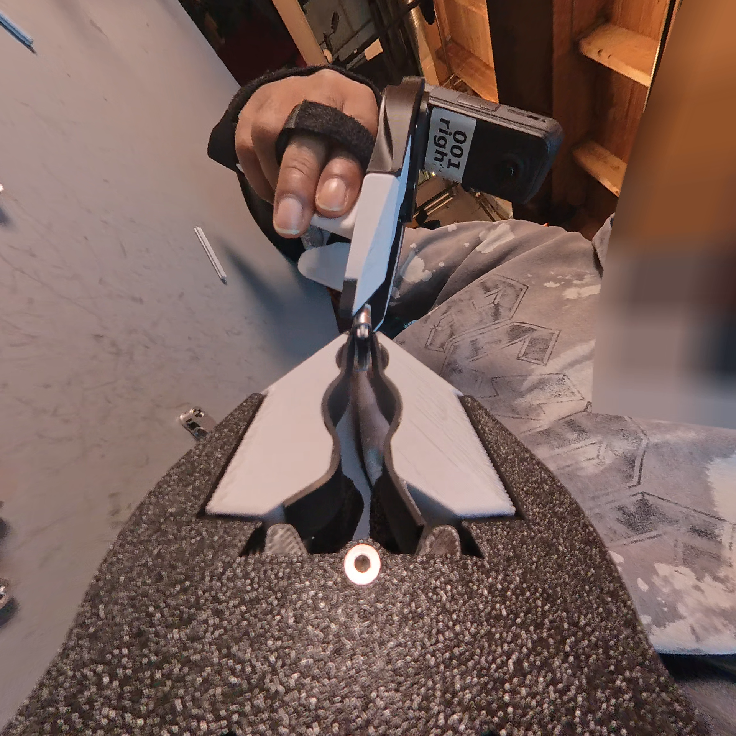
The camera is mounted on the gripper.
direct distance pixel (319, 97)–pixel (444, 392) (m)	0.169
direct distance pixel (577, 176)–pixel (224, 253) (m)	5.552
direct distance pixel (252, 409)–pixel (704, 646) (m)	0.283
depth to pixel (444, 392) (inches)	3.9
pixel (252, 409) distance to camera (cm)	9.0
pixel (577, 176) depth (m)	4.200
